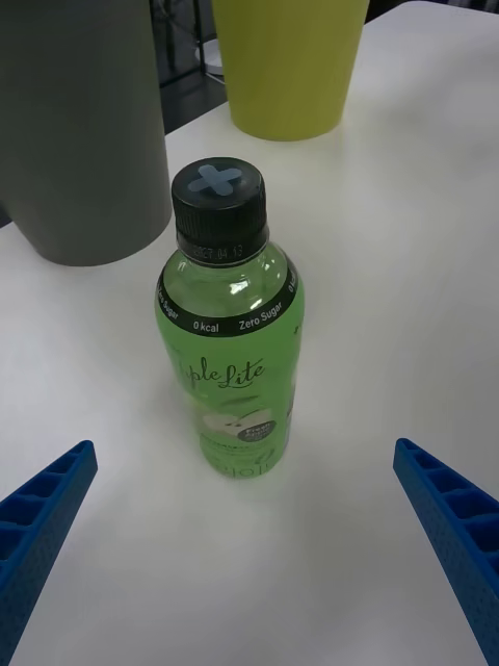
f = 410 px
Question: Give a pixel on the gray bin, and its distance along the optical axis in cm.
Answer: (84, 126), 30.0 cm

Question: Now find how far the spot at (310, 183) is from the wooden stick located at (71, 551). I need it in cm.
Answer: I don't see the wooden stick anywhere in the frame.

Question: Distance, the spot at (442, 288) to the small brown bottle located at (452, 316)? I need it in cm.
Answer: I'd need a view that shows the small brown bottle, and this one doesn't.

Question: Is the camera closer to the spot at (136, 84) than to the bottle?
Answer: No.

